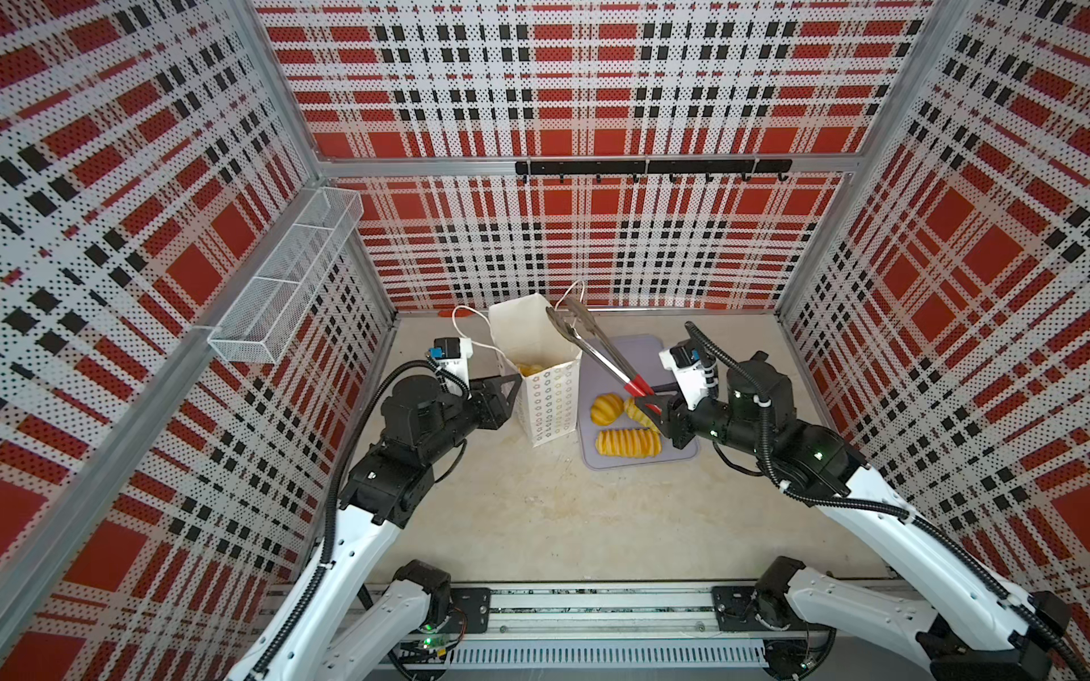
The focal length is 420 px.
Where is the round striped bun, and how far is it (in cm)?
(606, 407), 98.0 cm
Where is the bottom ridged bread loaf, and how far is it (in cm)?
(613, 443), 91.9 cm
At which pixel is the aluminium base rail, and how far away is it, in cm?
(549, 626), 74.1 cm
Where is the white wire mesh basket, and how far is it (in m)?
(258, 327), 0.694 m
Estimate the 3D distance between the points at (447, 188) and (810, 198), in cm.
86.6
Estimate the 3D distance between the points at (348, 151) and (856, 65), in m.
1.034
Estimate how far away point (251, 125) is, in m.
0.748
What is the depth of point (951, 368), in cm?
72.7
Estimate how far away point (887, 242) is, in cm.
86.7
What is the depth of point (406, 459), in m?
0.518
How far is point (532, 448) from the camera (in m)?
0.953
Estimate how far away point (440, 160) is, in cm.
90.8
